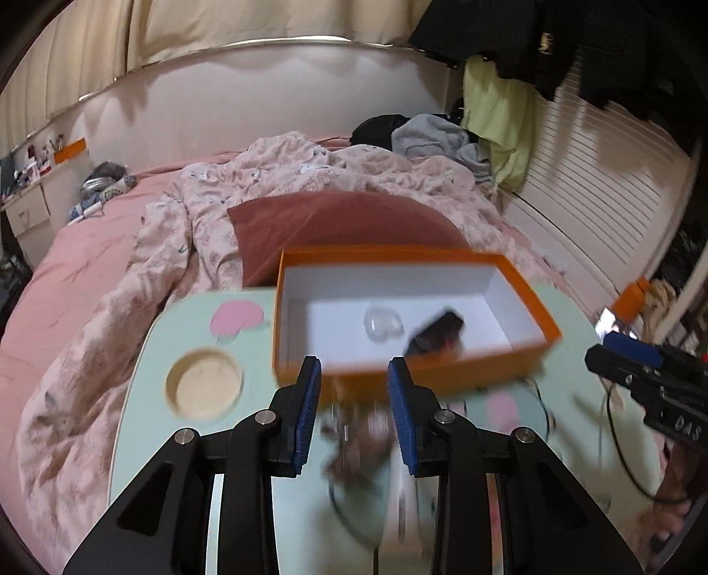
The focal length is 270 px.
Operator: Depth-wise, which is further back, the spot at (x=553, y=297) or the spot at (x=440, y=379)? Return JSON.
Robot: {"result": "spot at (x=553, y=297)"}
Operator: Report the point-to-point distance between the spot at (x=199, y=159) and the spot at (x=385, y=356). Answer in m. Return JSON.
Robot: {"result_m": 1.261}
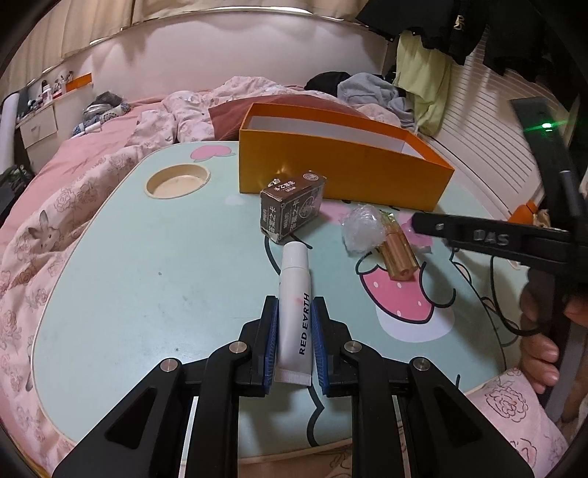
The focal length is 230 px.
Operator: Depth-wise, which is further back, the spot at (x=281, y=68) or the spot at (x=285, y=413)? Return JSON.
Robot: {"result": "spot at (x=281, y=68)"}
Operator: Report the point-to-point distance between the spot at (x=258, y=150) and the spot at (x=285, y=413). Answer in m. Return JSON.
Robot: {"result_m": 0.196}
